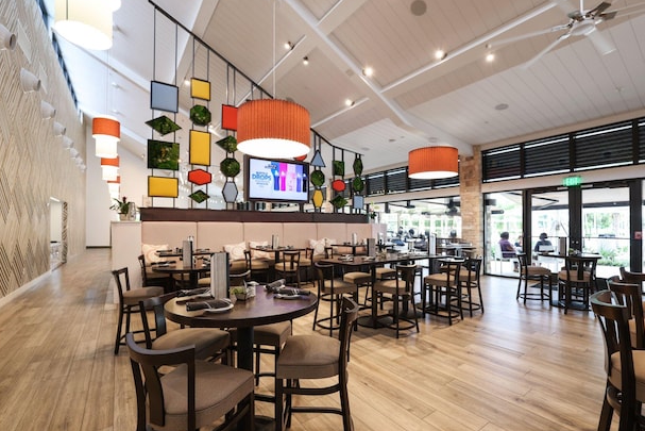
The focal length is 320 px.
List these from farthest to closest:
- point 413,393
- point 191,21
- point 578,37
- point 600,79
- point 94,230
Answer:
point 94,230 > point 191,21 > point 600,79 > point 578,37 > point 413,393

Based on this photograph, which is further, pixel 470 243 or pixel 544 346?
pixel 470 243

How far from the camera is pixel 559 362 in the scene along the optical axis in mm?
3236

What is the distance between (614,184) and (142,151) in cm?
1813

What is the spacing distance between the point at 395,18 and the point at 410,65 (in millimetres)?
928

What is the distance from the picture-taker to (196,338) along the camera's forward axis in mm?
2249

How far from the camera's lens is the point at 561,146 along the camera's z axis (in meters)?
7.37

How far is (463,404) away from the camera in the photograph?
2.48 metres

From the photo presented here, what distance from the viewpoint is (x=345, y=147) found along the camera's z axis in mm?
10320

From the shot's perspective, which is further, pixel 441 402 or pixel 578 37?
pixel 578 37

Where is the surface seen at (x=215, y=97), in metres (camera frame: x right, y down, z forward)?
(-3.08, -3.38, 9.29)

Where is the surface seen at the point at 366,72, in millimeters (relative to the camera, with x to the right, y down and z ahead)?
(837, -2730, 6215)

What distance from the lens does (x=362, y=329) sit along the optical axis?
4253 millimetres

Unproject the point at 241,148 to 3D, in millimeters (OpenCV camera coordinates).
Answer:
(-806, -669, 3234)

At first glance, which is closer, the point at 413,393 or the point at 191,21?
the point at 413,393

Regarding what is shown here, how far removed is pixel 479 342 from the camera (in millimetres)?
3809

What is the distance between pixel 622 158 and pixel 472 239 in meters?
3.49

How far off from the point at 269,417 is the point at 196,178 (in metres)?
5.29

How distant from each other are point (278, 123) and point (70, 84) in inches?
518

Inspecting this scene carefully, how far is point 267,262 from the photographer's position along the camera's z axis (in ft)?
22.1

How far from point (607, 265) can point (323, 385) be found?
738 centimetres

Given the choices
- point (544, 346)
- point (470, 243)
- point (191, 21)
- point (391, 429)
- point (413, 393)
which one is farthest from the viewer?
point (470, 243)

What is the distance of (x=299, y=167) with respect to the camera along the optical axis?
7.98 meters
